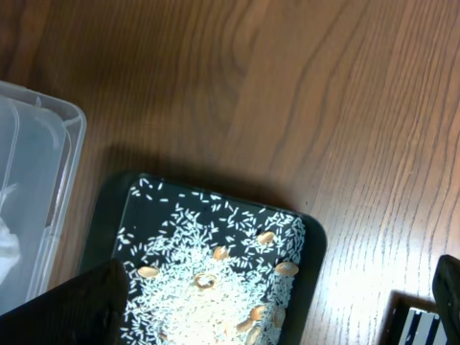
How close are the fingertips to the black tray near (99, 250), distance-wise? 243 mm
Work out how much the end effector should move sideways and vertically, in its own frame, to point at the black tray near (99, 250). left 158 mm and down 108 mm
